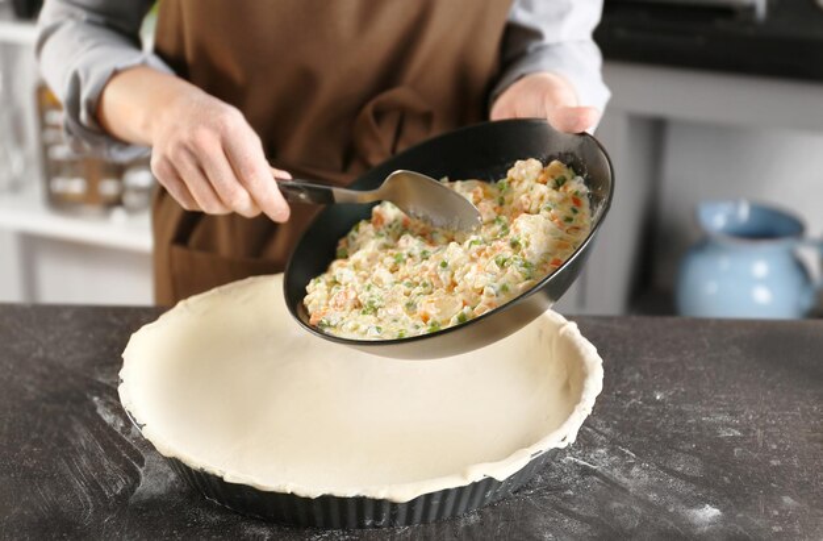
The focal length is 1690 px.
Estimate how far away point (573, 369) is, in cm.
110.4
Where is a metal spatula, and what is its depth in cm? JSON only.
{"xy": [401, 194], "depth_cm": 114.8}
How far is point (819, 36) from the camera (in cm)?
165.5
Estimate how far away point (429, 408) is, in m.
1.093
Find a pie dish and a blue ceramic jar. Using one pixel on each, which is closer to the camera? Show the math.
Pie dish: at (347, 413), depth: about 108.9 cm
Blue ceramic jar: at (744, 265), depth: about 183.1 cm
Comparison: 108.9 < 183.1
Closer: pie dish
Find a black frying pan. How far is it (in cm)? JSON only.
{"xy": [462, 165], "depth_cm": 119.2}
